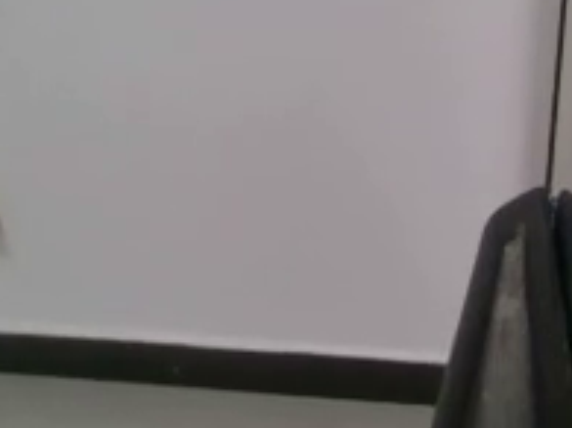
[INFO] greater camera distance (point <359, 318>, point <508, 180>): Point <359, 318>
[INFO] point <508, 180>–point <291, 71> distance: 22.9 cm
[INFO] closer to viewer point <180, 253> vs point <291, 71>: Point <291, 71>
